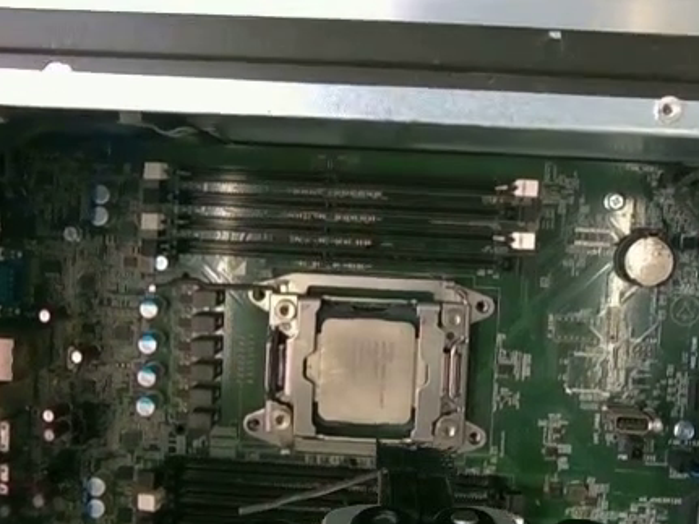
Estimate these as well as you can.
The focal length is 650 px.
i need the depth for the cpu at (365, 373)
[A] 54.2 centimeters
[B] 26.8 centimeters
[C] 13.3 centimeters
B
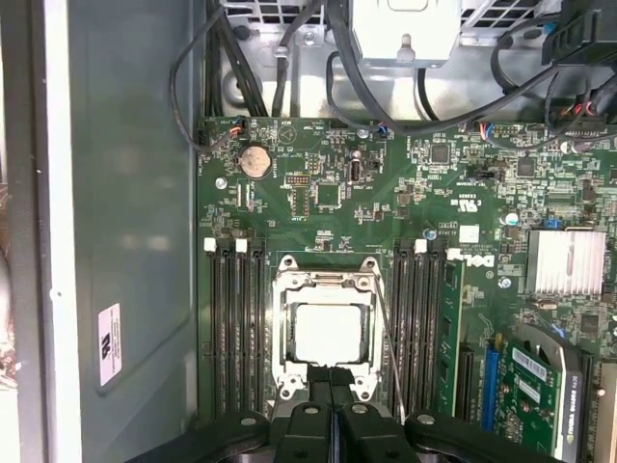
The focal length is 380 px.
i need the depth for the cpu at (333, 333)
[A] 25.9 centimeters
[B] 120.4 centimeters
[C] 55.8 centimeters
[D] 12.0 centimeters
A
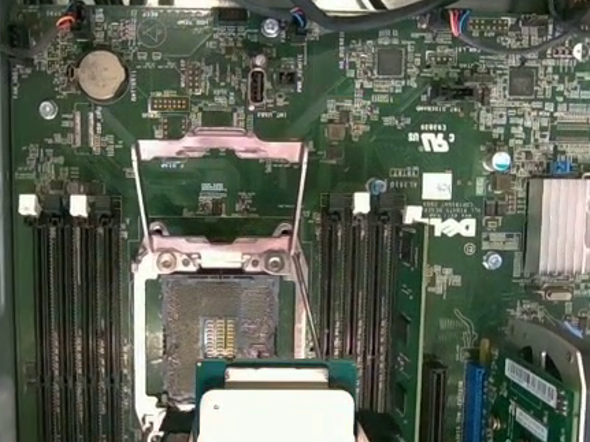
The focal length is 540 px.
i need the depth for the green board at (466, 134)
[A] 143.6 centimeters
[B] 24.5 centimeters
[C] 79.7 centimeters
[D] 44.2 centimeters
B
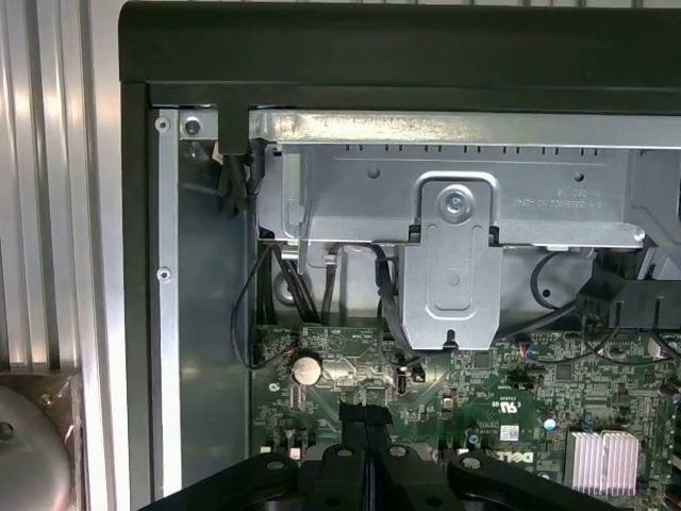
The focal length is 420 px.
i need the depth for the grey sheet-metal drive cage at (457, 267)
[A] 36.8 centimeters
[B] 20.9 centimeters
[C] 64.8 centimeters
B
